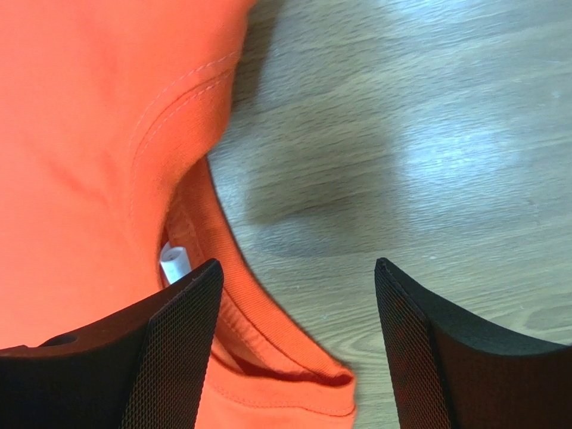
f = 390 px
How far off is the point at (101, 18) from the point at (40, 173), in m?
0.072 m

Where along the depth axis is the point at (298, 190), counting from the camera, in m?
0.166 m

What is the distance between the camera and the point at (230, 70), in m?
0.138 m

